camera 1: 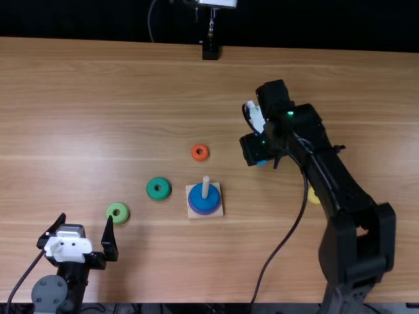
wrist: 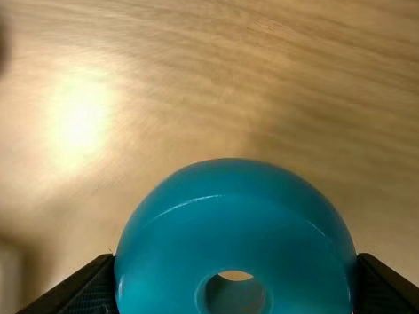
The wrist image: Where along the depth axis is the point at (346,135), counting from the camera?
Looks like 14.1 centimeters.
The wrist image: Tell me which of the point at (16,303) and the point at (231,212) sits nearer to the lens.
The point at (231,212) is closer to the camera.
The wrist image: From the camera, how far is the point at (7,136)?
The point at (7,136) sits about 15.9 centimeters away.
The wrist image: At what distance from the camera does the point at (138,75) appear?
14.4 centimeters or so.
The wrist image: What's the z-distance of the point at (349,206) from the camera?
Somewhere near 15.0 centimeters.
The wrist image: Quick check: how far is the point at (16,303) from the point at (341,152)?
About 17.2 centimeters apart.
